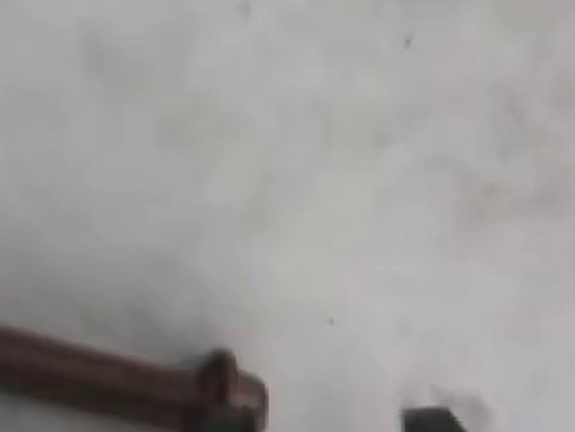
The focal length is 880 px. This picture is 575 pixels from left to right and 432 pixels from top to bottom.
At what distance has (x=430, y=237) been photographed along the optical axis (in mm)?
173

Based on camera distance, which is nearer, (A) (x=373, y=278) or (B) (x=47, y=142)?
(B) (x=47, y=142)

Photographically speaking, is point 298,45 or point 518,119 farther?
point 518,119

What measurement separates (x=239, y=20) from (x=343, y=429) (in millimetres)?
84

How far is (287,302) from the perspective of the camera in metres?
0.164

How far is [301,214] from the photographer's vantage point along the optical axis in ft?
0.525

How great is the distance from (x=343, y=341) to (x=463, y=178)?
1.57 inches

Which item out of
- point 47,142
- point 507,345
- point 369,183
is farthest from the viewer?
point 507,345

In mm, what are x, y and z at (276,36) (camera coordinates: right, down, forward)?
(-2, -30, 149)

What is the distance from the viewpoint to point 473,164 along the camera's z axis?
0.564ft

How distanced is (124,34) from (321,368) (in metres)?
0.073

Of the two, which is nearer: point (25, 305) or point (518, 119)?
point (25, 305)

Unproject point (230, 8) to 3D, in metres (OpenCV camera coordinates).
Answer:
(-0.009, -0.034, 0.145)

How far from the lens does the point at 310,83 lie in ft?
0.504

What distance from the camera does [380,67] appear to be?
158 mm

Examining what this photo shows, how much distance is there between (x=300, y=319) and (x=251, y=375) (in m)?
0.014

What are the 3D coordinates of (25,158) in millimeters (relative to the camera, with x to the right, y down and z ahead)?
(-40, -9, 140)

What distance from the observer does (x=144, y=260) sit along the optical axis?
151 mm

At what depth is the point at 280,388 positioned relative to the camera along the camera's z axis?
0.553 feet

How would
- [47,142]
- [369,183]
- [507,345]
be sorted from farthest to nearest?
[507,345] > [369,183] > [47,142]

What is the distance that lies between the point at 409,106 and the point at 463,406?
70mm

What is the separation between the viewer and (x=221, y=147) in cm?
15.1

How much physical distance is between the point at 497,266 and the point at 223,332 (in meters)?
0.060
